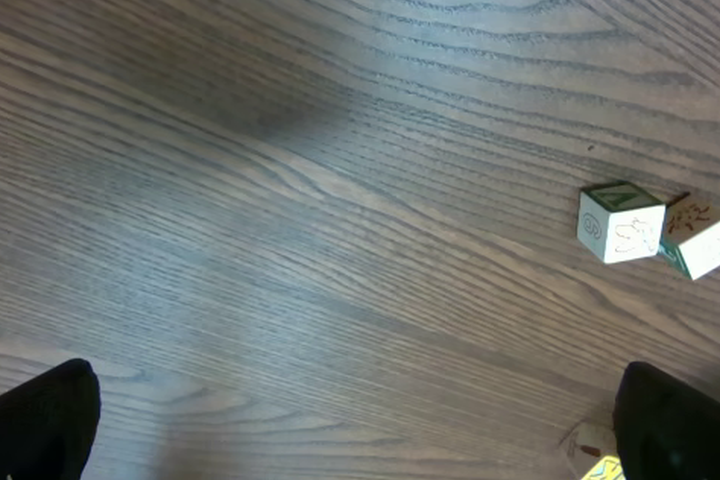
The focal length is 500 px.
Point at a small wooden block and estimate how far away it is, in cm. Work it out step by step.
Location: (701, 245)
Endpoints: (677, 202), (714, 267)
Span in pixels = sqrt((714 - 677)^2 + (267 - 202)^2) = 75 px
Actual span: about 3.9 cm
Distance from the camera = focal length * actual span / span in pixels = 500 * 3.9 / 75 = 26.0 cm
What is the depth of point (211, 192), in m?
0.247
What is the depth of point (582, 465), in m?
0.349
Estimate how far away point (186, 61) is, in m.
0.218
